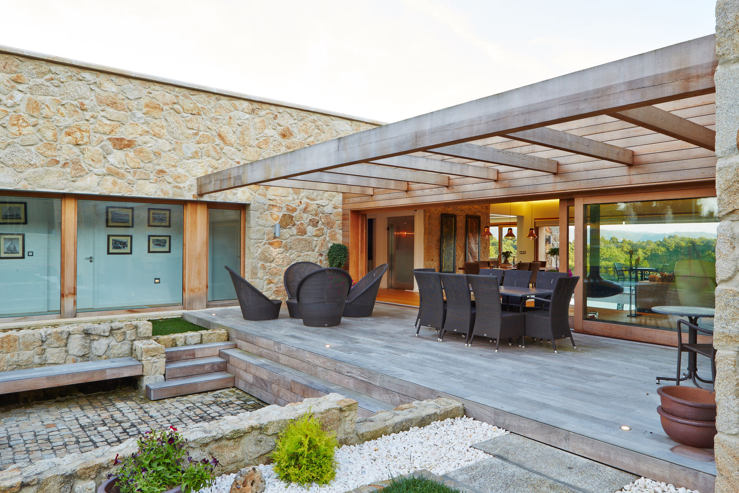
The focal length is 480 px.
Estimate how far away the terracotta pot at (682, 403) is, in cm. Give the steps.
Edges: (660, 399), (716, 406)
True size ≈ 33.2 cm
Apparent size = √((716 - 660)² + (406 - 399)²) = 56 px
Depth = focal length · true size / apparent size = 480 · 33.2 / 56 = 284.6 cm
